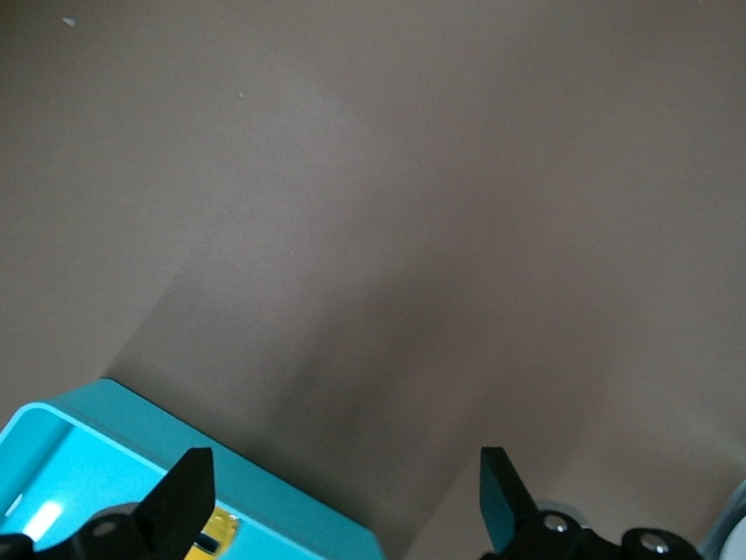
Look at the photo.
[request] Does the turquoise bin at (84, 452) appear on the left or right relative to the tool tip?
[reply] left
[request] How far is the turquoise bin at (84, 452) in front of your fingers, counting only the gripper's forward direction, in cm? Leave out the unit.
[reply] 21.8
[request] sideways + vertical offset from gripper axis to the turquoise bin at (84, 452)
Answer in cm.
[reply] left by 24.5, then down by 10.3
